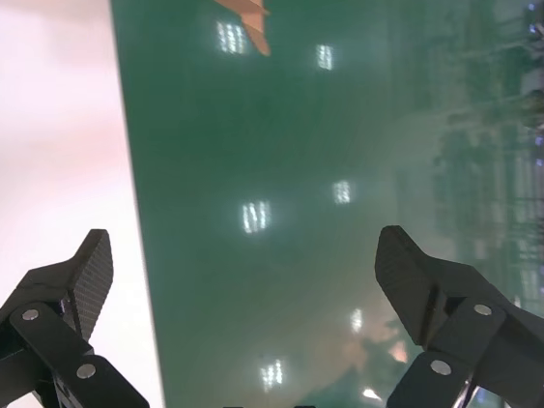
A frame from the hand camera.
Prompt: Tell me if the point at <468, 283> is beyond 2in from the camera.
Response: yes

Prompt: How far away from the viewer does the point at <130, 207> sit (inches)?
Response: 13.5in

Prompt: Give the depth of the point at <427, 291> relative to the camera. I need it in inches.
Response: 4.7in

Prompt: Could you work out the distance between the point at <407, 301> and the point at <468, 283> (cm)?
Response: 2.0cm

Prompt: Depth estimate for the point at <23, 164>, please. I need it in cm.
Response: 27.5cm

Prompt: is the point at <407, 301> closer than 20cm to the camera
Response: yes

